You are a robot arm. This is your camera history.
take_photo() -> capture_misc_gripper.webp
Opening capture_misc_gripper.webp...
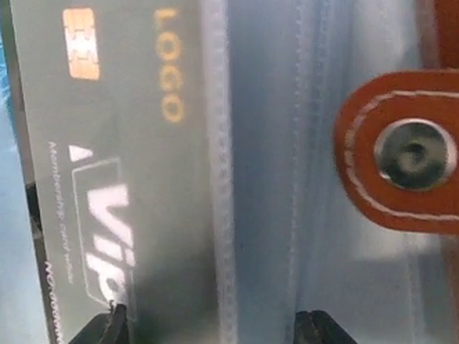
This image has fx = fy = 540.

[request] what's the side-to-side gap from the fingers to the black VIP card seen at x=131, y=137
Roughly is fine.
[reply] 13 mm to the left
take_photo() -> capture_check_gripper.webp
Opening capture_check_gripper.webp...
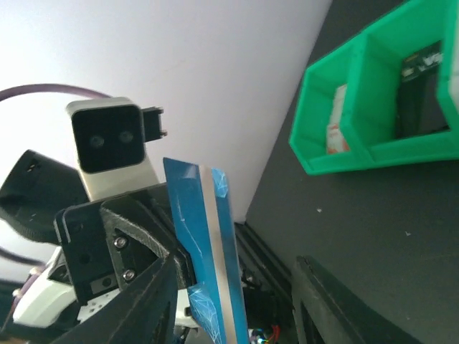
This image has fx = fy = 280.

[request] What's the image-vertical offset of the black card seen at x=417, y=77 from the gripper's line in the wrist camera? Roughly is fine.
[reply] 26 mm up
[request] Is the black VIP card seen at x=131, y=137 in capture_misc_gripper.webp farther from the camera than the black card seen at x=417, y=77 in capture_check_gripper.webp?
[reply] no
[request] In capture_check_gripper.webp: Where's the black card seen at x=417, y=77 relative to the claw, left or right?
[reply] right
